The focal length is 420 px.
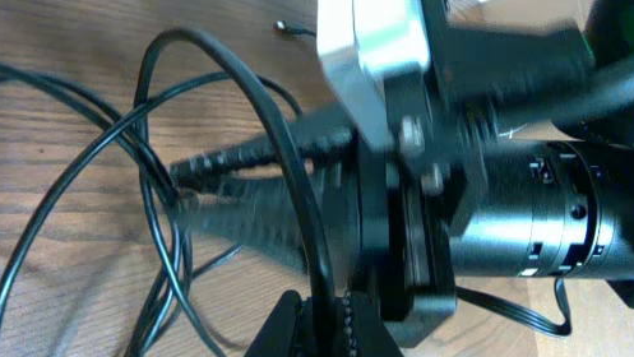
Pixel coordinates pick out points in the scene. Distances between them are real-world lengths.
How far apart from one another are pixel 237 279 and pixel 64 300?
4.85 inches

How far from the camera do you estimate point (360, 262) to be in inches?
5.51

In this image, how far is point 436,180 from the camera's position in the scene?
0.132 metres

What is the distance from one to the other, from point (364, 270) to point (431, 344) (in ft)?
1.492

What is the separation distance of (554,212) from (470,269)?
0.037m

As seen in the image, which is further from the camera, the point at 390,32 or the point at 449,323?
the point at 449,323

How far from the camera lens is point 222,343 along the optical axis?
0.317 m

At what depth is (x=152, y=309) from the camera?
28.1cm

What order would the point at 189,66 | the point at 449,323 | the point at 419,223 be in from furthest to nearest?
the point at 449,323, the point at 189,66, the point at 419,223

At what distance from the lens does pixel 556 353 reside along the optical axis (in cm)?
81.2

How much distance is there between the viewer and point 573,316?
0.783 m

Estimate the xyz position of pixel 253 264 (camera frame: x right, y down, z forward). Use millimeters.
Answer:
(-52, 71, 346)

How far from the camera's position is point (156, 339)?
0.281 m

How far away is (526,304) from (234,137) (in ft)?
2.405

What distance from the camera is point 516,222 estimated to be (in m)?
0.146

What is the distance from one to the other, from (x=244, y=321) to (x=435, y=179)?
251 mm

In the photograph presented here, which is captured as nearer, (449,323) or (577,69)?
(577,69)

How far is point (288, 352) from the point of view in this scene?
0.068m

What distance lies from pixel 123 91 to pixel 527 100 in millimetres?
259

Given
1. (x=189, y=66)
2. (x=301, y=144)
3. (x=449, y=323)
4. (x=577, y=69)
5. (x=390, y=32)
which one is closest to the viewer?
(x=390, y=32)

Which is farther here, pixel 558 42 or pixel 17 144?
pixel 17 144

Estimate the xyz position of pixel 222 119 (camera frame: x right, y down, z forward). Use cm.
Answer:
(-7.7, -4.9, 34.1)

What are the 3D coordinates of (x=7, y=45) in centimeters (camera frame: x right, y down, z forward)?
(-17.7, -7.6, 23.7)
